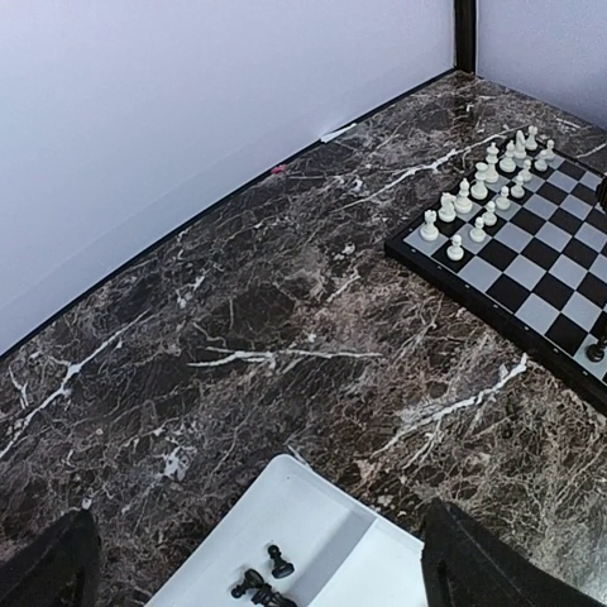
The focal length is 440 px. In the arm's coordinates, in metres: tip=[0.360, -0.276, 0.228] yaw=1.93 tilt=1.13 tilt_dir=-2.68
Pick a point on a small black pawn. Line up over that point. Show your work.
Small black pawn: at (282, 568)
Where the gripper would land: (328, 579)
Error right in the picture ~ -0.030 m
Error up in the picture ~ 0.010 m
Picture right, in the arm's axes = (cos(yaw), sin(yaw)) = (cos(1.93), sin(1.93)) = (-0.352, 0.936)
Picture up, in the arm's axes = (-sin(yaw), cos(yaw)) = (-0.936, -0.352)
Move = error right * picture right + error up * picture up = -0.030 * (-0.352, 0.936) + 0.010 * (-0.936, -0.352) = (0.001, -0.032) m
New position = tip + move = (0.360, -0.276) + (0.001, -0.032) = (0.361, -0.308) m
Length of the move = sqrt(0.001**2 + (-0.032)**2) = 0.032 m
Already lined up (within 0.02 m)? 0.032 >= 0.02, so no
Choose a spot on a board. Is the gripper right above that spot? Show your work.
Board: at (549, 277)
Where the gripper would land: (328, 579)
Error right in the picture ~ 0.230 m
Error up in the picture ~ 0.208 m
Picture right, in the arm's axes = (cos(yaw), sin(yaw)) = (cos(1.93), sin(1.93)) = (-0.352, 0.936)
Picture up, in the arm's axes = (-sin(yaw), cos(yaw)) = (-0.936, -0.352)
Move = error right * picture right + error up * picture up = 0.230 * (-0.352, 0.936) + 0.208 * (-0.936, -0.352) = (-0.276, 0.142) m
New position = tip + move = (0.360, -0.276) + (-0.276, 0.142) = (0.084, -0.134) m
Length of the move = sqrt((-0.276)**2 + 0.142**2) = 0.310 m
Lined up (within 0.02 m)? 0.310 >= 0.02, so no
